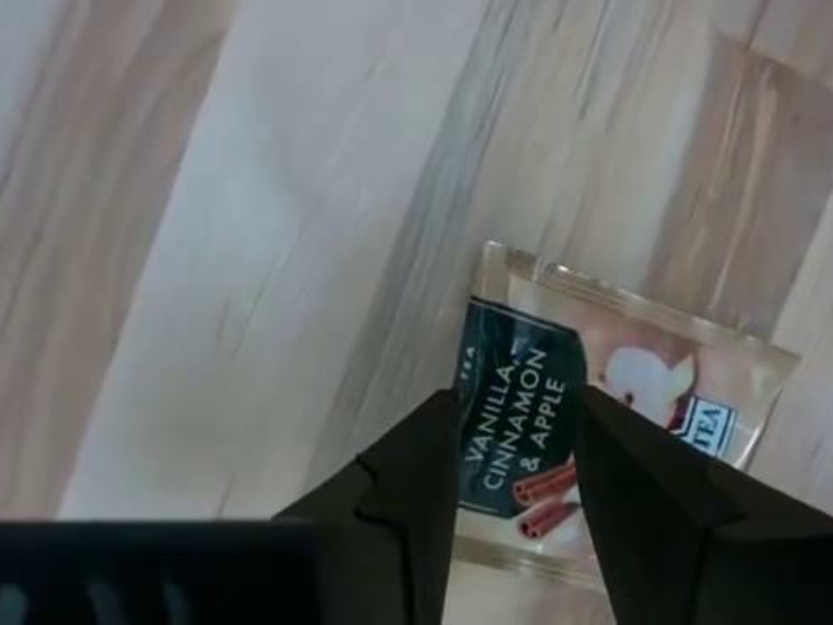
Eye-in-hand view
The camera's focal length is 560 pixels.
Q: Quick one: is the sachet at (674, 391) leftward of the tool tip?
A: no
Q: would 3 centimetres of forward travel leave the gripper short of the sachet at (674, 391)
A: no
